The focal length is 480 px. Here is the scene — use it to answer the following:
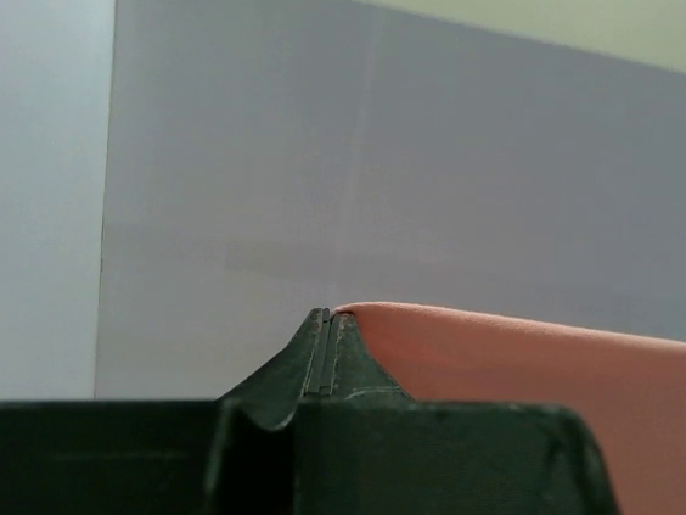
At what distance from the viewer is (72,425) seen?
34mm

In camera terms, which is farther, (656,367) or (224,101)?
(224,101)

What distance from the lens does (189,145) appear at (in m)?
0.743

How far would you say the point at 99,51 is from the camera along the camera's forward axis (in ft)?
2.252

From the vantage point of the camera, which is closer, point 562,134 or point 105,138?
point 105,138

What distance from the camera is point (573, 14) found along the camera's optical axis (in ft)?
2.682

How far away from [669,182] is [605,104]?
190 millimetres

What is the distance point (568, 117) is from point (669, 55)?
0.261 metres

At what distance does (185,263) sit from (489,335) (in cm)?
68.4

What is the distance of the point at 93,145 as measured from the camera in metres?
0.709

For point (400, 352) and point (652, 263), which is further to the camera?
point (652, 263)

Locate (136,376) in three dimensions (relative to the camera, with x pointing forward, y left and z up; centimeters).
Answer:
(81.8, 35.4, -20.5)

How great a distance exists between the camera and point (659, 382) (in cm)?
18.6

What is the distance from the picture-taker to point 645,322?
88.5 centimetres

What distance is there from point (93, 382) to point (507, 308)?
72.8 centimetres

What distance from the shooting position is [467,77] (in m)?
0.755

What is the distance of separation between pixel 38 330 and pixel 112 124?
33.0 cm

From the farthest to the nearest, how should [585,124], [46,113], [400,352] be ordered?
[585,124] → [46,113] → [400,352]

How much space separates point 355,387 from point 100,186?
2.450 feet

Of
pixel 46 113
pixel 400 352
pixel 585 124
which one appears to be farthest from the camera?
pixel 585 124

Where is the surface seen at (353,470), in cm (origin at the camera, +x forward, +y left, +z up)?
(3.1, -0.1, -1.4)

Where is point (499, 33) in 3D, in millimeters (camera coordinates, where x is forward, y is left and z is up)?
(744, -244, 349)

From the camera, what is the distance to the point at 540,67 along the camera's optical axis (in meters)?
0.761
